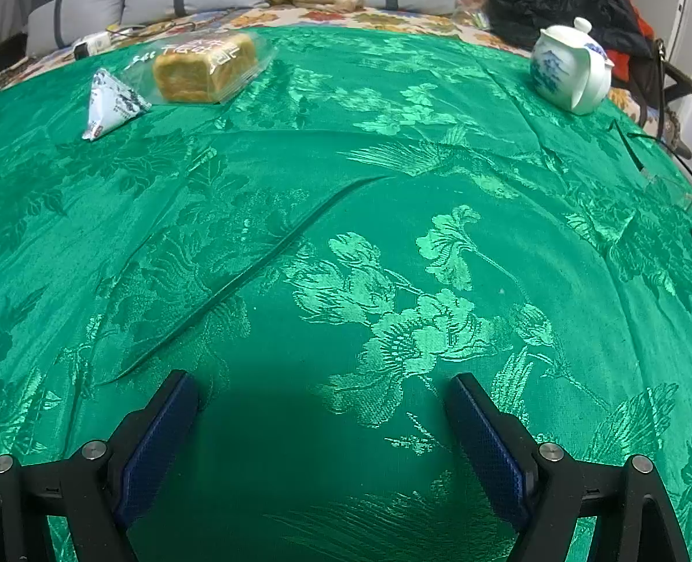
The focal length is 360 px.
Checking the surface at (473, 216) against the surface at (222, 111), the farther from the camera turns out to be the surface at (222, 111).
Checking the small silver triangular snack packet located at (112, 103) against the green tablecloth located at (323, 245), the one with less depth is the green tablecloth.
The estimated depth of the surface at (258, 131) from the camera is 22 cm.
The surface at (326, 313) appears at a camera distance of 14 cm.
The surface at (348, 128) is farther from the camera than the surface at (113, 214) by 6 cm.
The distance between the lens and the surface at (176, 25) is 78 cm.
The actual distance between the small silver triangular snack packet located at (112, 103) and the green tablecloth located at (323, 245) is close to 21 cm.
